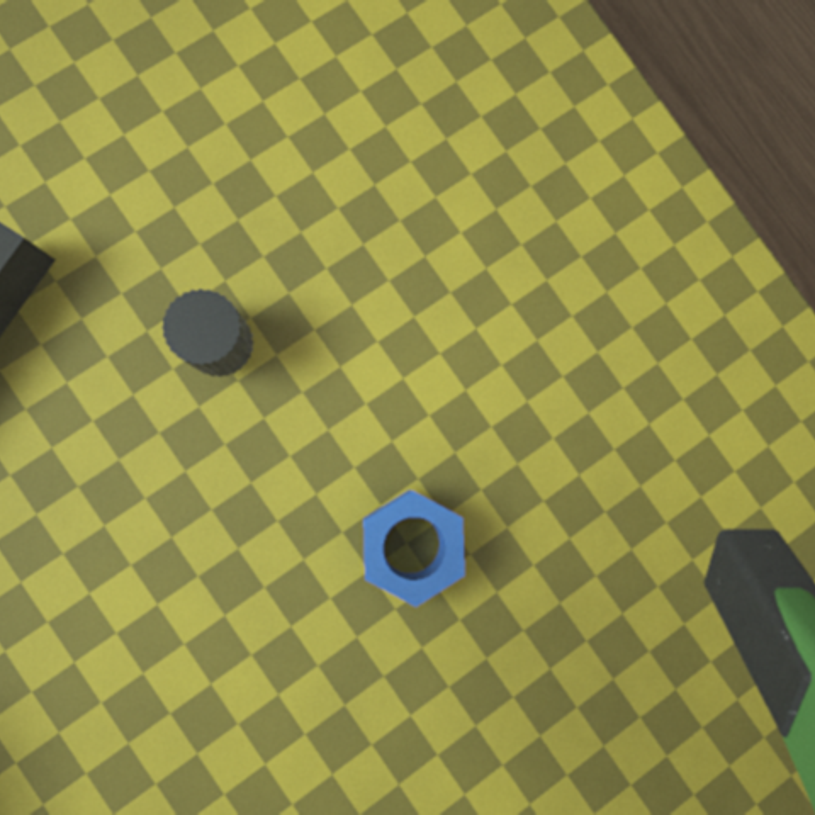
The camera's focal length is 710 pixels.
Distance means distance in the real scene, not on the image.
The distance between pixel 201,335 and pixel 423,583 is 8 cm.
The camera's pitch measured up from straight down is 7 deg.
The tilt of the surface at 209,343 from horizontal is 0 deg.
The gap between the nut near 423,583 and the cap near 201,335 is 5 cm.
